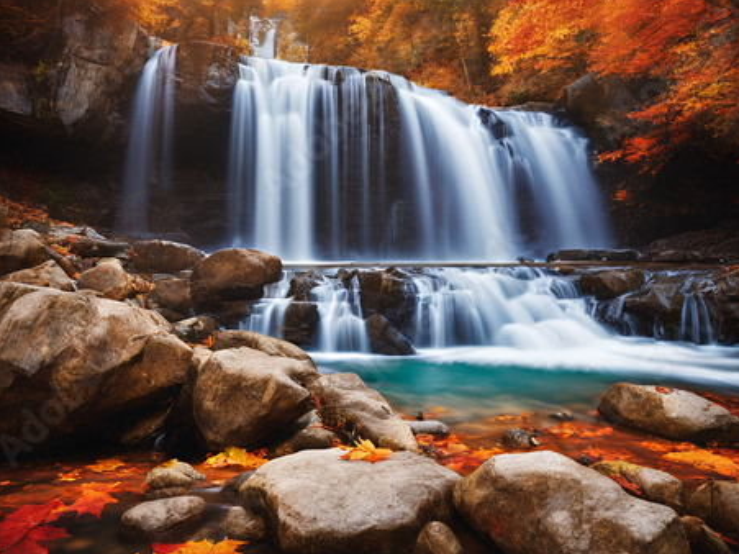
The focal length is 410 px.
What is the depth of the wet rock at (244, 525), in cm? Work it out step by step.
Edge pixels: (221, 524), (265, 524)
True size ~ 23.4 cm
Size in the image = 265 - 221 = 44 px
Depth = focal length * true size / size in the image = 410 * 23.4 / 44 = 218.0 cm
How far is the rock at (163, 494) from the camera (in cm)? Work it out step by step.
Edge pixels: (145, 495), (187, 490)
True size ~ 26.1 cm
Size in the image = sqrt((187 - 145)**2 + (495 - 490)**2) = 42 px
Depth = focal length * true size / size in the image = 410 * 26.1 / 42 = 254.8 cm
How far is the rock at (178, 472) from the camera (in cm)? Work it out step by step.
Edge pixels: (145, 481), (203, 475)
True size ~ 37.6 cm
Size in the image = sqrt((203 - 145)**2 + (481 - 475)**2) = 58 px
Depth = focal length * true size / size in the image = 410 * 37.6 / 58 = 265.8 cm
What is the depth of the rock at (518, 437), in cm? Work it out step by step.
Edge pixels: (502, 440), (538, 442)
True size ~ 31.8 cm
Size in the image = sqrt((538 - 502)**2 + (442 - 440)**2) = 36 px
Depth = focal length * true size / size in the image = 410 * 31.8 / 36 = 362.2 cm
